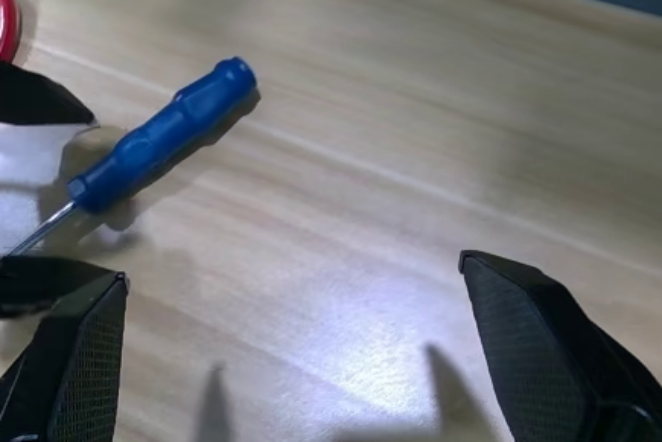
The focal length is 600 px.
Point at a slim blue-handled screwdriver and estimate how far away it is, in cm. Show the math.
Position in the image: (146, 140)
Edges: (117, 145), (145, 179)
Size in pixels = sqrt((145 - 117)^2 + (179 - 145)^2) = 44 px
Real size: about 1.8 cm
Distance from the camera = focal length * real size / size in pixels = 600 * 1.8 / 44 = 24.5 cm
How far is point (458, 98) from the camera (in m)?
0.244
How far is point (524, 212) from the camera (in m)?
0.227
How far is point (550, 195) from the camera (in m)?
0.227
